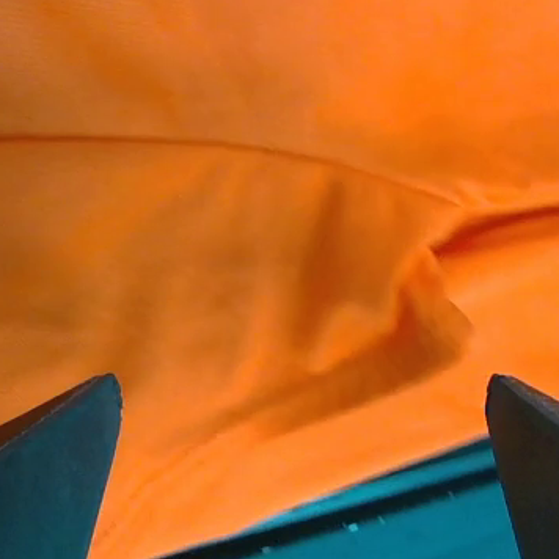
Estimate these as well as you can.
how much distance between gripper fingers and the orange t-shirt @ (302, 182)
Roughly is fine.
The orange t-shirt @ (302, 182) is 6cm away.
